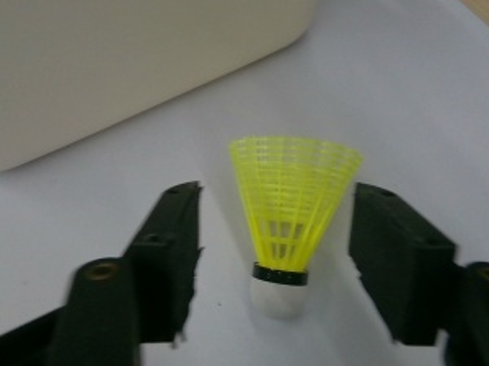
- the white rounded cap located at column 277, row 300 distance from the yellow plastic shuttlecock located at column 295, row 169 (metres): 0.061
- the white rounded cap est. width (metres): 0.025
